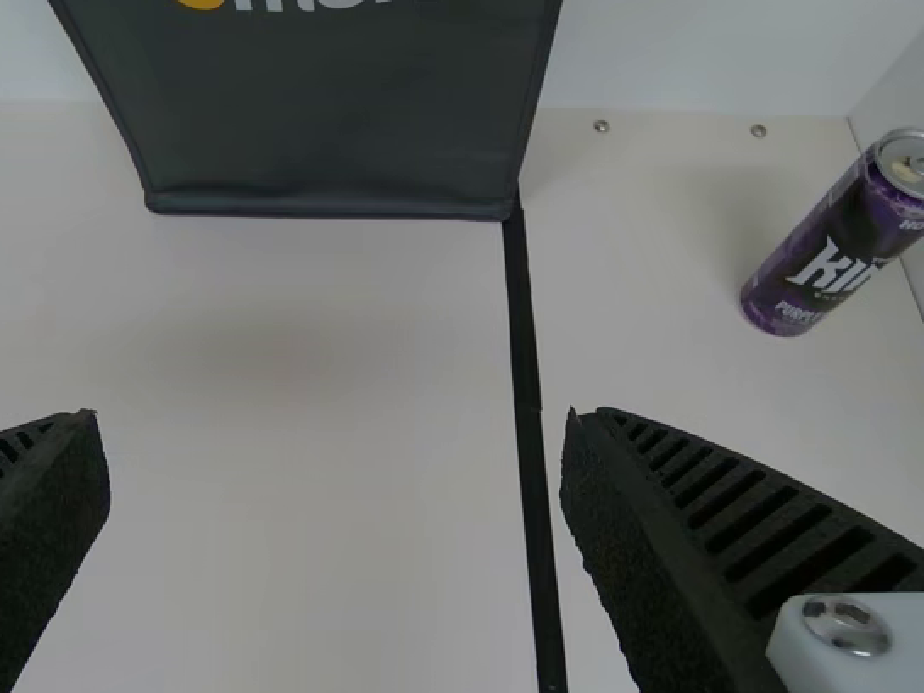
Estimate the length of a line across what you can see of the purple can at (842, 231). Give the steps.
Real span: about 5.3 cm
Edge pixels: (816, 206), (880, 267)
Span in pixels = sqrt((880 - 816)^2 + (267 - 206)^2) = 88 px
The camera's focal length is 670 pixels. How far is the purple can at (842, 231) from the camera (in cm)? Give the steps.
Depth = focal length * real span / span in pixels = 670 * 5.3 / 88 = 40.4 cm
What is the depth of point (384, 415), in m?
0.47
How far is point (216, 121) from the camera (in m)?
0.46
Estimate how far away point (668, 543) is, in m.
0.08
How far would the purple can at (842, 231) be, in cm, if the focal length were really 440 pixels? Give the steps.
Depth = focal length * real span / span in pixels = 440 * 5.3 / 88 = 26.5 cm
